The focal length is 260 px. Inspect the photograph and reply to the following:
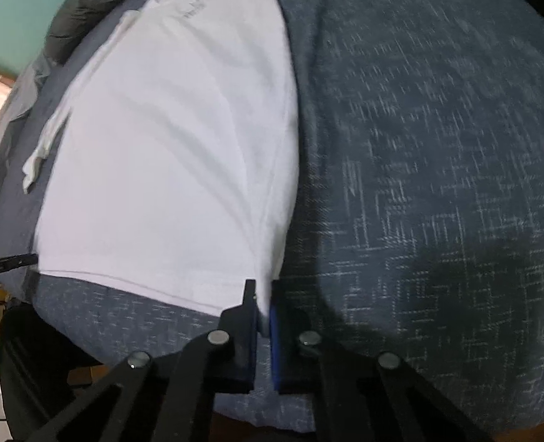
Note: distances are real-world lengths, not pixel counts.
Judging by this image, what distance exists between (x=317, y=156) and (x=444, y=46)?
0.16 meters

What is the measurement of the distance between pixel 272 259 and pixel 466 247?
4.24 inches

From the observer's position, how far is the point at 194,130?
0.21 metres

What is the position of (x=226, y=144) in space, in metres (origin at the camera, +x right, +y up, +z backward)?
(-0.035, 0.059, -0.191)

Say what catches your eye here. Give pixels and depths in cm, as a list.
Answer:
- shirt (179,145): 21.5 cm

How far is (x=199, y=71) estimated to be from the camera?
0.23m

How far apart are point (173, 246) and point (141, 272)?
1.76 inches

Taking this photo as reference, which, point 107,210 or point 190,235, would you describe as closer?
point 190,235

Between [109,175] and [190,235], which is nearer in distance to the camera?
[190,235]

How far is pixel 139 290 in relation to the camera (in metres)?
0.20

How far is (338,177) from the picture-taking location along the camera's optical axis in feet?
0.49

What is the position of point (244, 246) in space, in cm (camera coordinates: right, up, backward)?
(-1.8, -1.6, -16.4)

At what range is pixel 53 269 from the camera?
28.8cm

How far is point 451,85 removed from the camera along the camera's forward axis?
129 mm

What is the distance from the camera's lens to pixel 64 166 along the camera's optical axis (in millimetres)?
344

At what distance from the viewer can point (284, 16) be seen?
0.22 meters

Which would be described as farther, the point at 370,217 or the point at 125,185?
the point at 125,185

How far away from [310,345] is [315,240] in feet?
0.25
